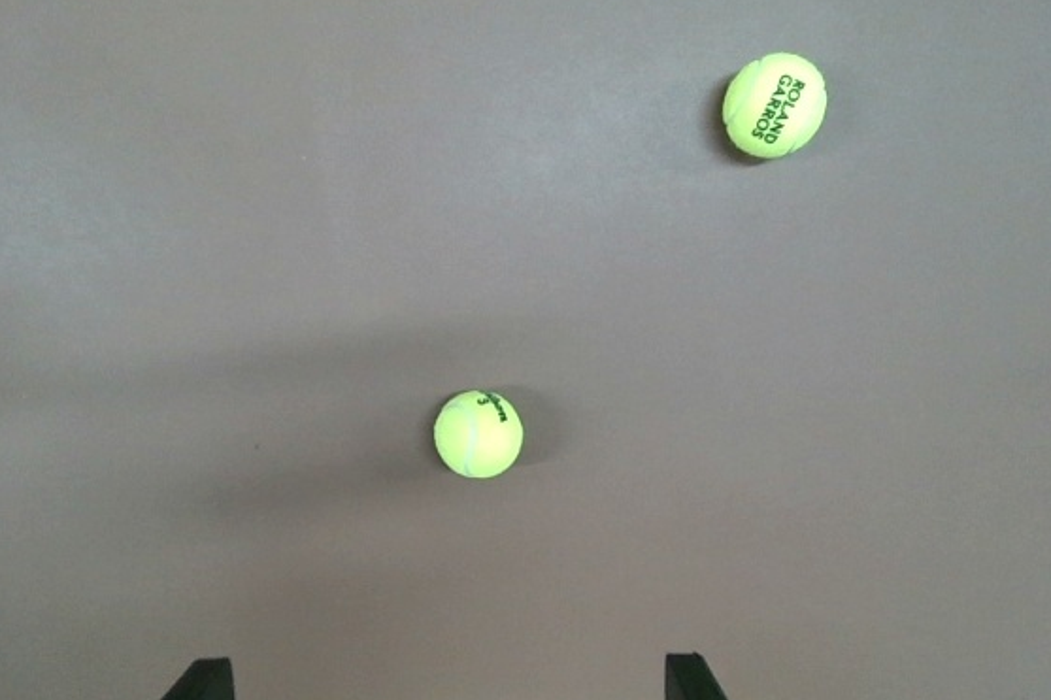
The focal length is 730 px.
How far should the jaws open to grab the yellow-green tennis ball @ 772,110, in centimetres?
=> About 6.6 centimetres.
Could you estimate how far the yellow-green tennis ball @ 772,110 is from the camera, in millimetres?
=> About 485 millimetres.
